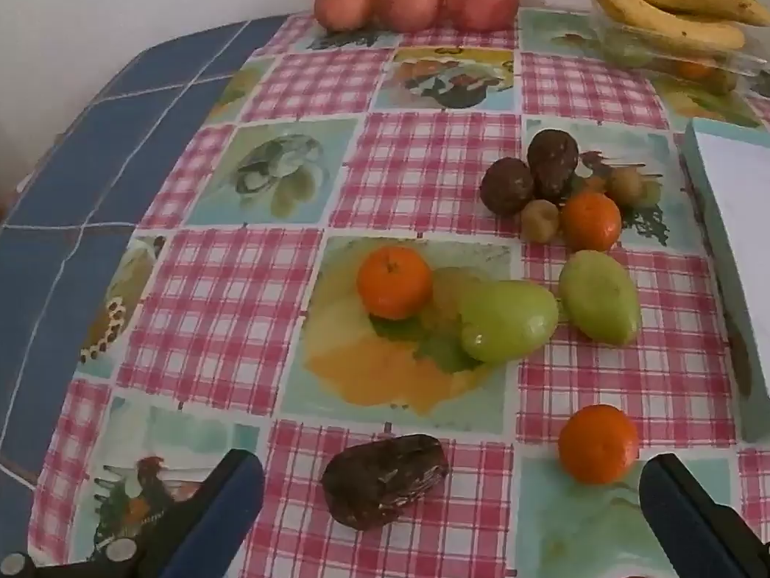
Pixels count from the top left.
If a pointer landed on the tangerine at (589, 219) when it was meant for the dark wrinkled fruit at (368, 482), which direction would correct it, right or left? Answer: Left
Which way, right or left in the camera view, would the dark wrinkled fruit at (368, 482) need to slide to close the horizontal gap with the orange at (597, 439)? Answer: Right
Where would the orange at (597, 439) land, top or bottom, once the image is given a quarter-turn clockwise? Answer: Bottom
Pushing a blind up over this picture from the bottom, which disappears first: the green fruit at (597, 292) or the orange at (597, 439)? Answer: The orange
